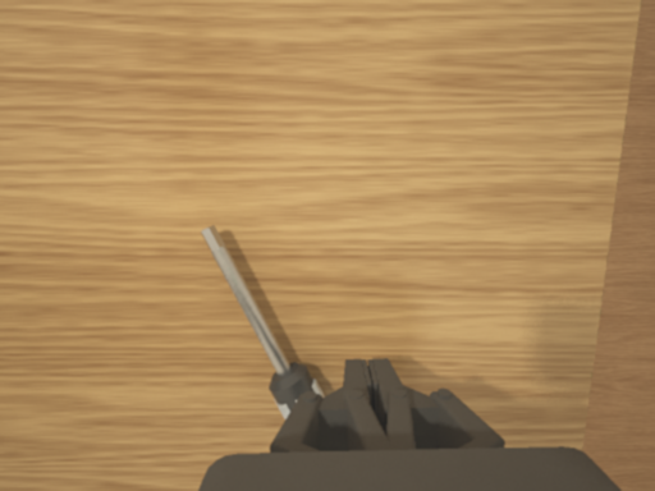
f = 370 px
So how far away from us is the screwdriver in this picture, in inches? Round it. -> 7 inches
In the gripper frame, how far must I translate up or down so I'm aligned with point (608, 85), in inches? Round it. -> 5 inches up
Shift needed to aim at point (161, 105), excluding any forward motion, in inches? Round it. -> 4 inches left, 5 inches up
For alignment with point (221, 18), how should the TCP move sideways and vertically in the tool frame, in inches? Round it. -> 2 inches left, 6 inches up
